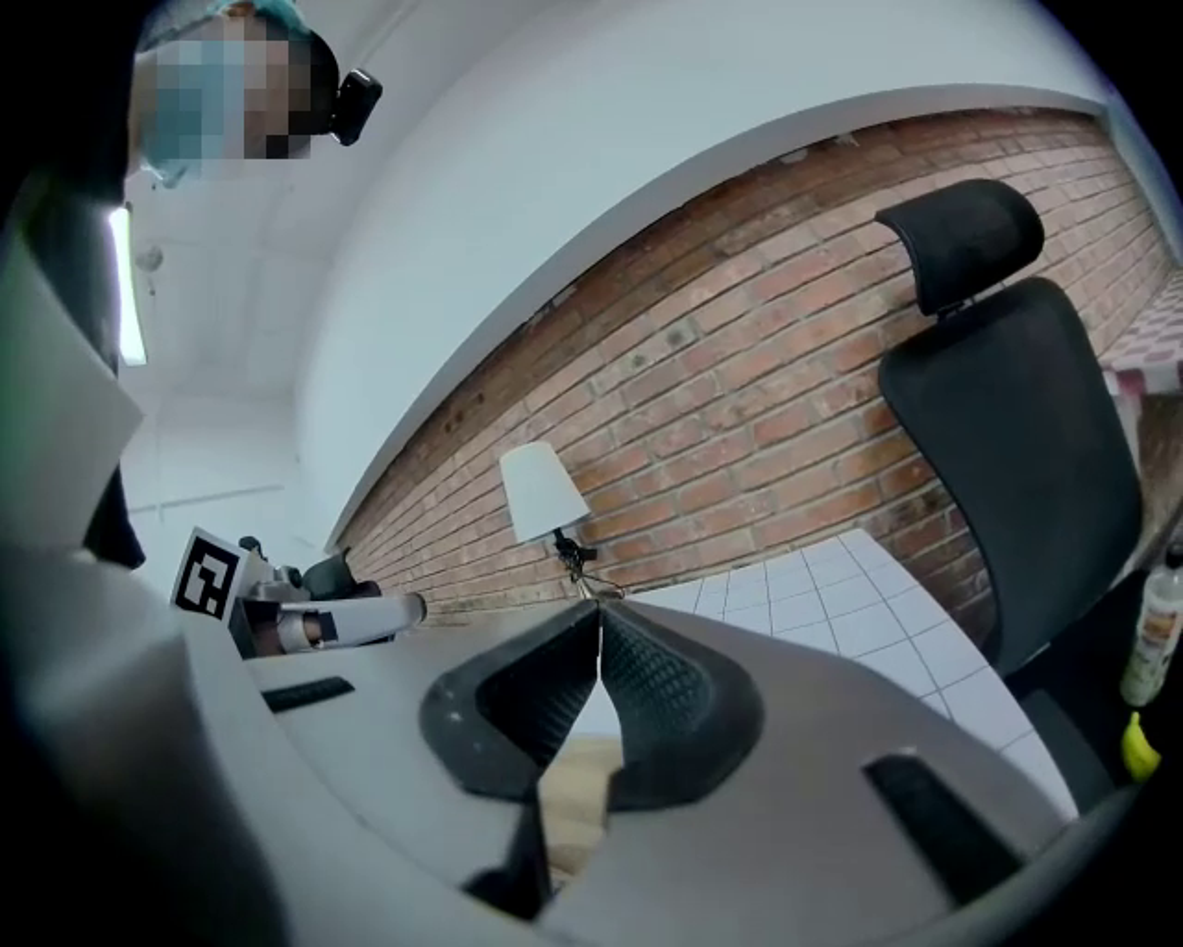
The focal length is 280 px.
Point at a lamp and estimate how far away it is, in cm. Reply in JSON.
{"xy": [544, 498], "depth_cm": 51.6}
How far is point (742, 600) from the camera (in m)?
0.37
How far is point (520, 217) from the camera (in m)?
0.48
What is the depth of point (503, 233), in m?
0.51
